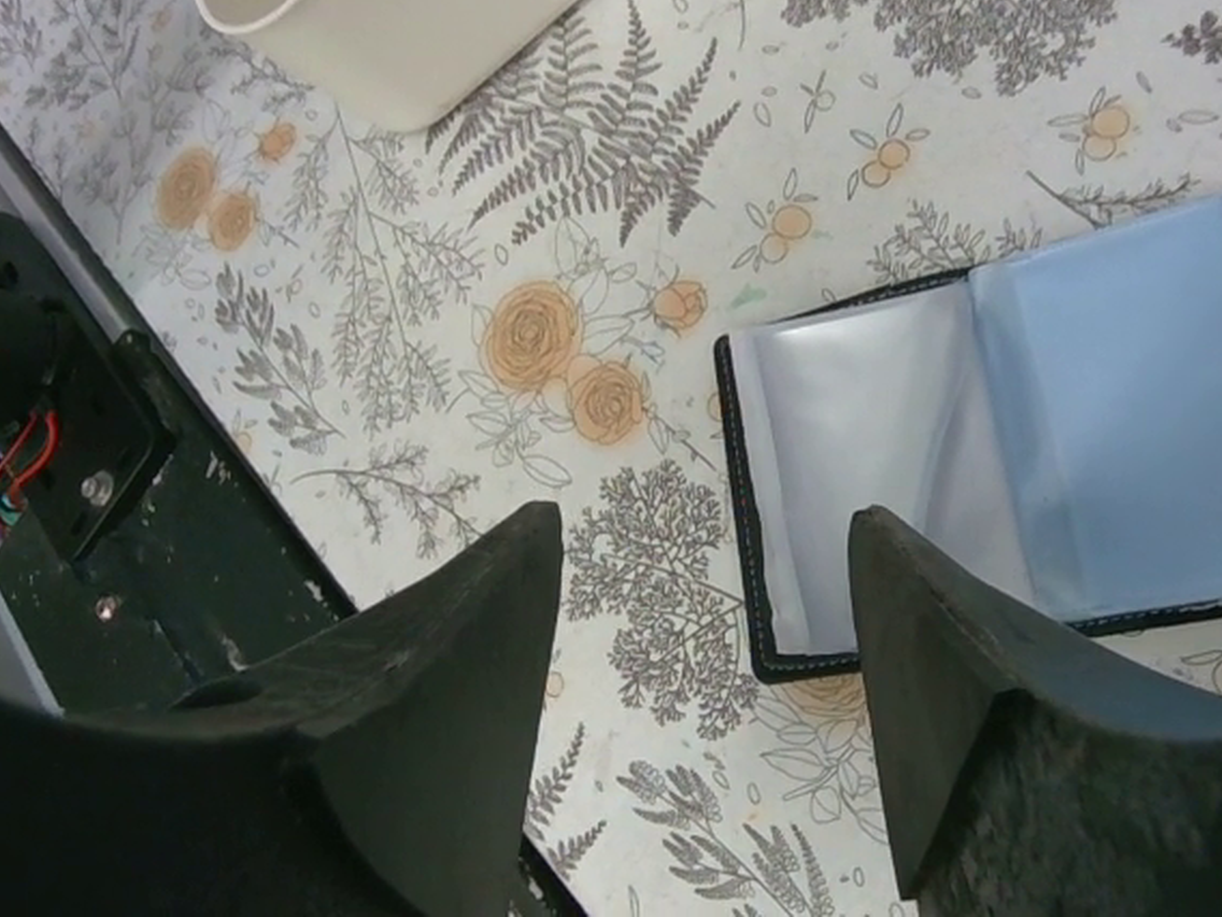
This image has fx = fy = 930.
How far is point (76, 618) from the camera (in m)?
0.380
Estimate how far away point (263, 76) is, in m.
0.416
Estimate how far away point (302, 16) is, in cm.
29.7
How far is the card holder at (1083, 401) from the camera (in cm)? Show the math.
Physical span ≈ 9.9 cm
Edges: (1144, 220), (1203, 616)
Span in pixels = √((1203 - 1144)² + (616 - 220)²) = 400 px
Distance from the camera = focal length × physical span / span in pixels = 930 × 9.9 / 400 = 23.0 cm
